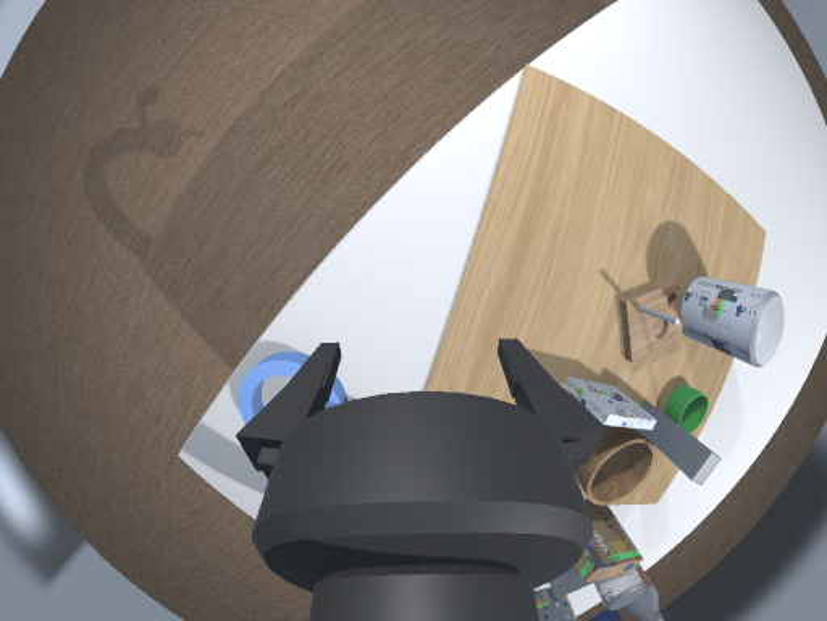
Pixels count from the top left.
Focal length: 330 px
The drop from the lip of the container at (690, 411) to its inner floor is 3 cm.
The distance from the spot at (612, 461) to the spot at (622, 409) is 12 cm.
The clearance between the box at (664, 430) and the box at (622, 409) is 6 cm.
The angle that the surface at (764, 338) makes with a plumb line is 90°.
